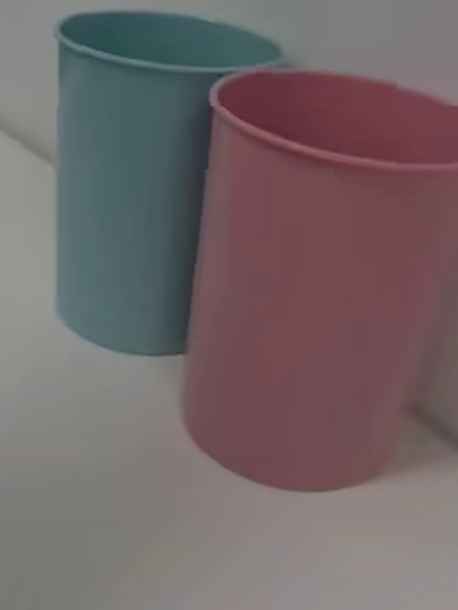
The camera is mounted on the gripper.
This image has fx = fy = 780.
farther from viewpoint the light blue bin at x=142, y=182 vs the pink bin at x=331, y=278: The light blue bin.
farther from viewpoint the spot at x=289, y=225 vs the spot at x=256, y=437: The spot at x=256, y=437.
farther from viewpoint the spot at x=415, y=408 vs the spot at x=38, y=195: The spot at x=38, y=195.
